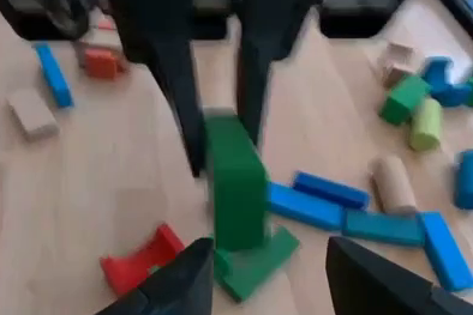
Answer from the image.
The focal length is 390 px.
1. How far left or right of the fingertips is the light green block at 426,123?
Estimate: 202 mm right.
